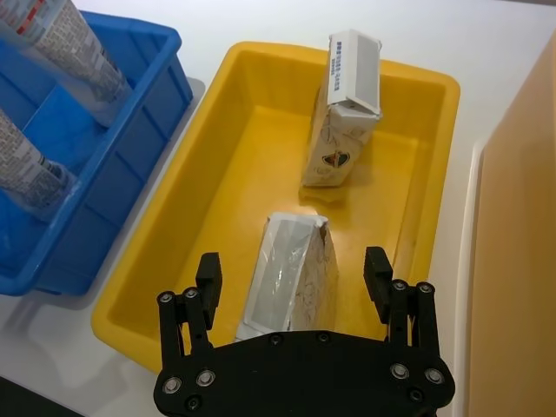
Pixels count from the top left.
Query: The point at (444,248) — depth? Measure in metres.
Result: About 0.267 m
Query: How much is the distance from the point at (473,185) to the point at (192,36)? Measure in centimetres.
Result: About 33.2 cm
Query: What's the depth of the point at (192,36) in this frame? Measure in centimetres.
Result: About 38.7 cm
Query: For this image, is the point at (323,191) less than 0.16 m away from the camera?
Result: No
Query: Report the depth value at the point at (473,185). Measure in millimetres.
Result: About 283 mm
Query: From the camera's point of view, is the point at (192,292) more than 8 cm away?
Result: Yes
